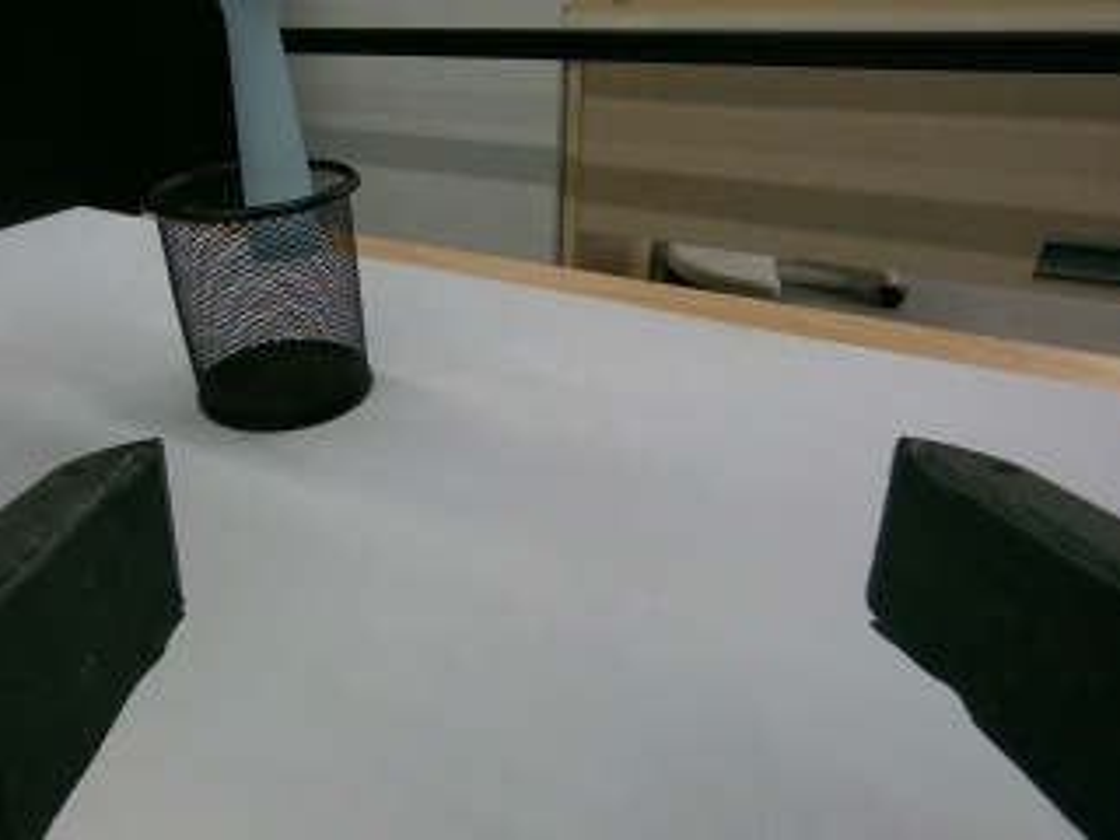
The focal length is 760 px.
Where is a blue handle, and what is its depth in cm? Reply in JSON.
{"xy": [267, 120], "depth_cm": 31.7}
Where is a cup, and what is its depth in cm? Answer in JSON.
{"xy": [260, 316], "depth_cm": 30.8}
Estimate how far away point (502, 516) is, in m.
0.276
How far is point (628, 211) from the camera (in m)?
1.496
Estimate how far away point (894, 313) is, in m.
1.870
